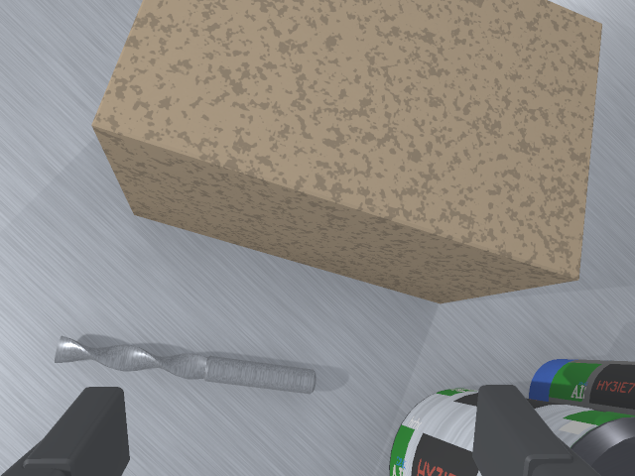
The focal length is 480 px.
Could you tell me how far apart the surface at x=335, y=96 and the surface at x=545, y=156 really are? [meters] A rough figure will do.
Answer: Approximately 0.08 metres.
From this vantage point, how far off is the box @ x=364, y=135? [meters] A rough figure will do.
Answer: Approximately 0.15 metres.
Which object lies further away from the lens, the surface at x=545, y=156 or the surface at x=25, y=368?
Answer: The surface at x=25, y=368.
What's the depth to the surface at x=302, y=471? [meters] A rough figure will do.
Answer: Approximately 0.22 metres.
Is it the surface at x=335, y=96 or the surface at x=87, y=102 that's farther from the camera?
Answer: The surface at x=87, y=102.
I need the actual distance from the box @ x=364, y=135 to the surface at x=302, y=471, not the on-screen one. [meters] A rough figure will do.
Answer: Approximately 0.15 metres.
